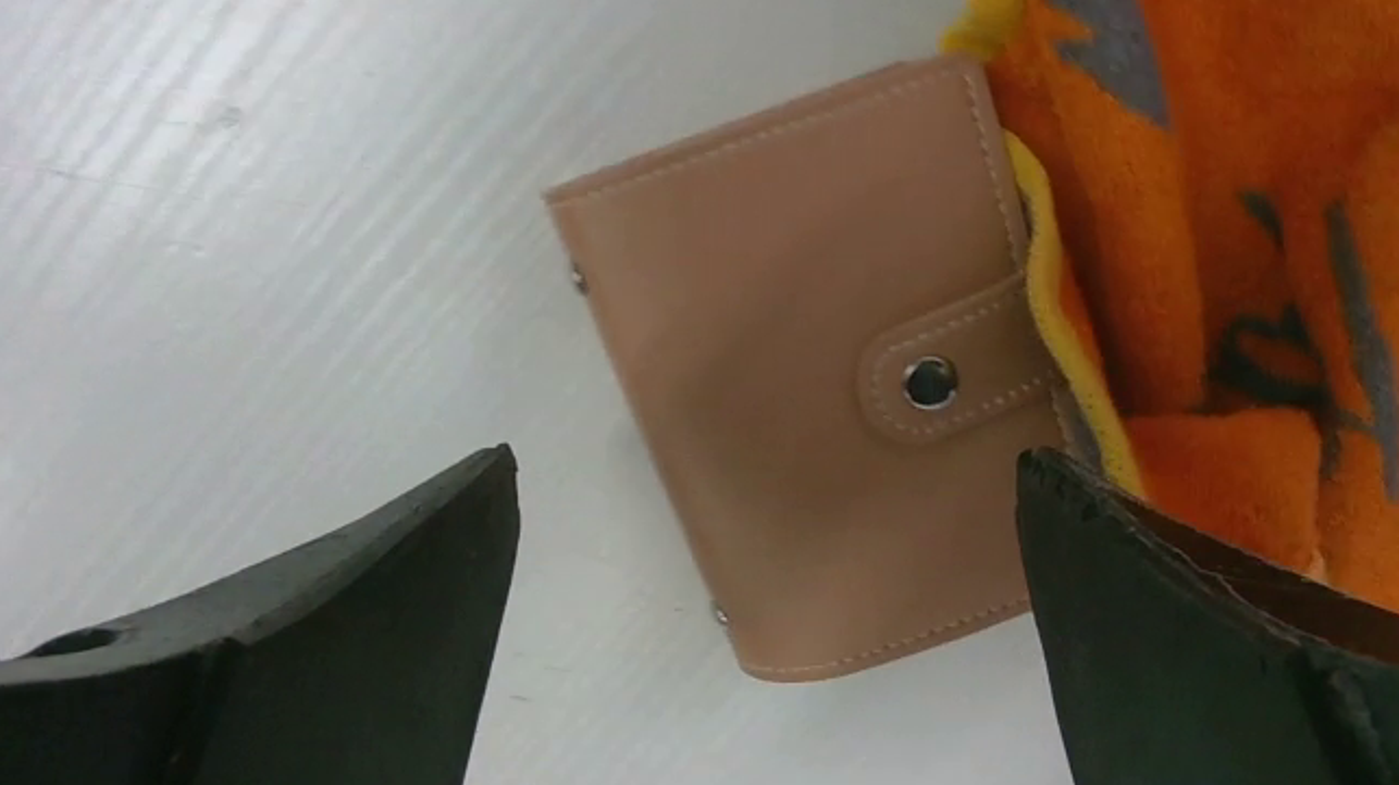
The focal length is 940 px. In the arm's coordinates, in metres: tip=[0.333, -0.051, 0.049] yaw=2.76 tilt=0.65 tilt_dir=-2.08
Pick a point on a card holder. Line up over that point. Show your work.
Card holder: at (816, 368)
Spot straight below the gripper: (754, 425)
Gap right in the picture ~ 0.011 m
Gap up in the picture ~ 0.011 m
Picture right, in the arm's axes = (cos(yaw), sin(yaw)) = (cos(2.76), sin(2.76)) = (-0.928, 0.372)
Picture up, in the arm's axes = (-sin(yaw), cos(yaw)) = (-0.372, -0.928)
Move = gap right * picture right + gap up * picture up = 0.011 * (-0.928, 0.372) + 0.011 * (-0.372, -0.928) = (-0.014, -0.006) m
New position = tip + move = (0.333, -0.051) + (-0.014, -0.006) = (0.319, -0.057) m
Length of the move = sqrt((-0.014)**2 + (-0.006)**2) = 0.015 m
Lined up before moving (within 0.02 m)? 0.015 < 0.02, so yes
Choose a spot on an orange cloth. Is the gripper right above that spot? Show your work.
Orange cloth: at (1336, 162)
Spot straight below the gripper: (754, 425)
Gap right in the picture ~ 0.097 m
Gap up in the picture ~ 0.048 m
Picture right, in the arm's axes = (cos(yaw), sin(yaw)) = (cos(2.76), sin(2.76)) = (-0.928, 0.372)
Picture up, in the arm's axes = (-sin(yaw), cos(yaw)) = (-0.372, -0.928)
Move = gap right * picture right + gap up * picture up = 0.097 * (-0.928, 0.372) + 0.048 * (-0.372, -0.928) = (-0.108, -0.008) m
New position = tip + move = (0.333, -0.051) + (-0.108, -0.008) = (0.225, -0.059) m
Length of the move = sqrt((-0.108)**2 + (-0.008)**2) = 0.108 m
Lined up (within 0.02 m)? 0.108 >= 0.02, so no
